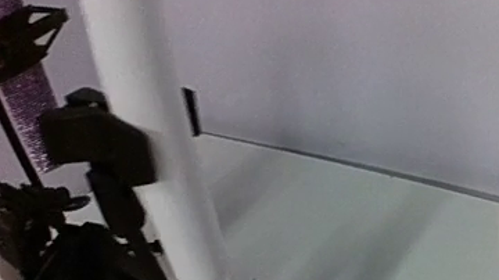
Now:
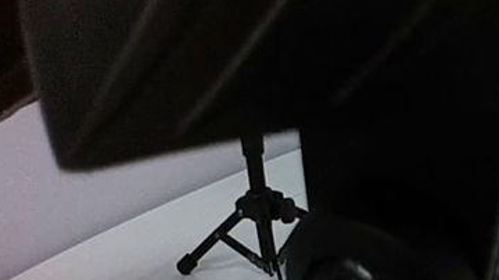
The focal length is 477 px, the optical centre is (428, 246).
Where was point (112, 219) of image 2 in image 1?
hidden
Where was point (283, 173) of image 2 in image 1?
hidden
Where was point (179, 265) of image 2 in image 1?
out of view
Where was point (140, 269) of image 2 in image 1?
out of view
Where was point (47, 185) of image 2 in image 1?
out of view
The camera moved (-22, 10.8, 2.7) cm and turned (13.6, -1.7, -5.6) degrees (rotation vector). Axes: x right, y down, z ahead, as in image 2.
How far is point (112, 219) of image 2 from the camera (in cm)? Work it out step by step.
Match in image 1: hidden, so can't triangulate
Depth: about 53.3 cm
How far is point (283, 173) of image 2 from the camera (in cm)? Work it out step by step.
Match in image 1: hidden, so can't triangulate
Depth: about 68.0 cm
